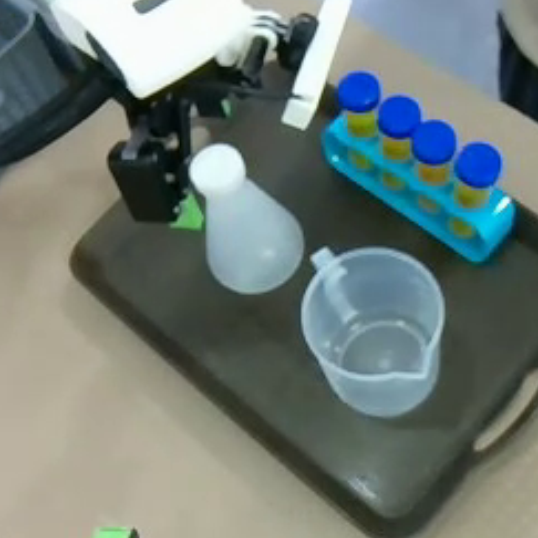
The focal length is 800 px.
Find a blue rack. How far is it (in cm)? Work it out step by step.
Position in the image: (355, 158)
Opposite edges: (331, 124), (503, 238)
Apparent size = sqrt((503 - 331)**2 + (238 - 124)**2) = 206 px
True size ~ 17.6 cm
Distance = focal length * true size / apparent size = 800 * 17.6 / 206 = 68.3 cm
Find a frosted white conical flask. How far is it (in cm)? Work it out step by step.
Position in the image: (251, 231)
Opposite edges: (207, 225), (285, 209)
Apparent size = sqrt((285 - 207)**2 + (225 - 209)**2) = 80 px
True size ~ 6.4 cm
Distance = focal length * true size / apparent size = 800 * 6.4 / 80 = 64.0 cm
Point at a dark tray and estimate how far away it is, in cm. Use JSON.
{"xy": [516, 308], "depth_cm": 64.6}
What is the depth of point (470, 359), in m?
0.634
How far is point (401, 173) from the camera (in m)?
0.640
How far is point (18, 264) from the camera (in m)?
0.725
